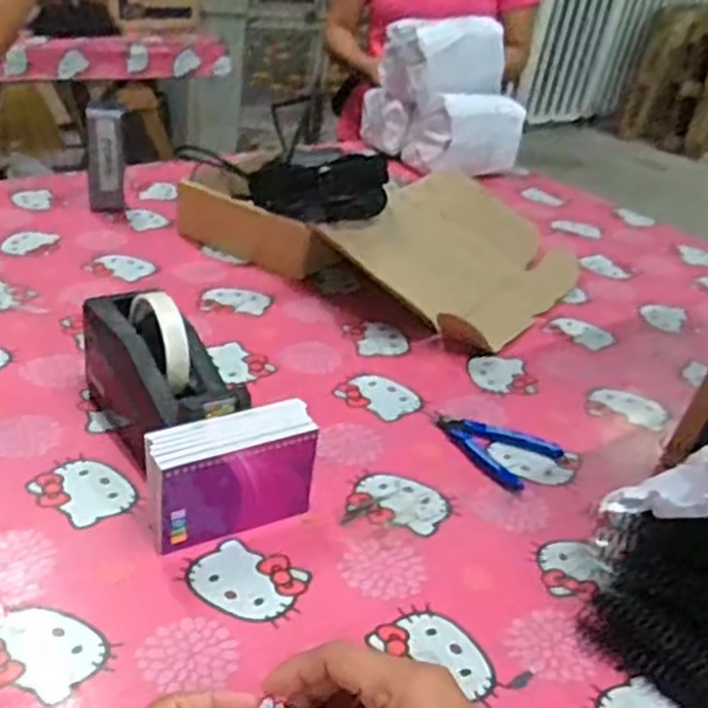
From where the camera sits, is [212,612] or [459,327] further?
[459,327]

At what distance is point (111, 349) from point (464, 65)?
1.006m

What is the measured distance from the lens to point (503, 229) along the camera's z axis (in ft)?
3.899

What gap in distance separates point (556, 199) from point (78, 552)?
1.146 metres

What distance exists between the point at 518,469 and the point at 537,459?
2.4 cm

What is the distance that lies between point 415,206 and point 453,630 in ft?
2.334

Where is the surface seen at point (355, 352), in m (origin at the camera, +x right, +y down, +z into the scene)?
(-0.001, 0.005, 0.870)

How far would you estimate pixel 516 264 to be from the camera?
44.88 inches

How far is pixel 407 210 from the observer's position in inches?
44.40

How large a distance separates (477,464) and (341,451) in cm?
12.3

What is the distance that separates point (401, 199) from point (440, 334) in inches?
11.24

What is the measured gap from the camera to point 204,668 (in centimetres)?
47.0

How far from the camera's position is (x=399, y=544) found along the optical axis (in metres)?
0.612

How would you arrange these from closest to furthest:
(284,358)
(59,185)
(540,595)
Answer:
(540,595) < (284,358) < (59,185)

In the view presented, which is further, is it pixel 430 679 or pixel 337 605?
pixel 337 605

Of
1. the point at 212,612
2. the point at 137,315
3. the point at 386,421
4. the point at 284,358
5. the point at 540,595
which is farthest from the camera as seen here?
the point at 284,358

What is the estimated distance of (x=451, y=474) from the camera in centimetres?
70.4

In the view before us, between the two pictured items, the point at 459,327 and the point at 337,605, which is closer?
the point at 337,605

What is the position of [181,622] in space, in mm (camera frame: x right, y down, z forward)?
(-117, 183, 500)

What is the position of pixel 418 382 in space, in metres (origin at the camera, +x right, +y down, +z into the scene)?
(0.064, 0.036, 0.835)

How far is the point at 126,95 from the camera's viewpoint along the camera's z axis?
2194mm

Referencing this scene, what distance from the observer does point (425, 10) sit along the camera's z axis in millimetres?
1928

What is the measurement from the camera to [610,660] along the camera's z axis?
1.775 feet
